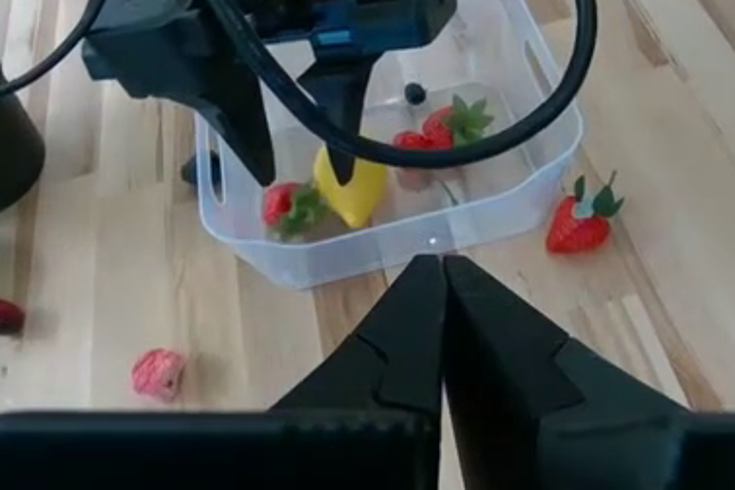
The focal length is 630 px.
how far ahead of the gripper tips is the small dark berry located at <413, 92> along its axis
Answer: 32.0 centimetres.
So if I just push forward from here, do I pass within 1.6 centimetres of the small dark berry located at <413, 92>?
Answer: Nope.
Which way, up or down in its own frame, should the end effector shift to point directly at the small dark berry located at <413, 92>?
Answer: Down.
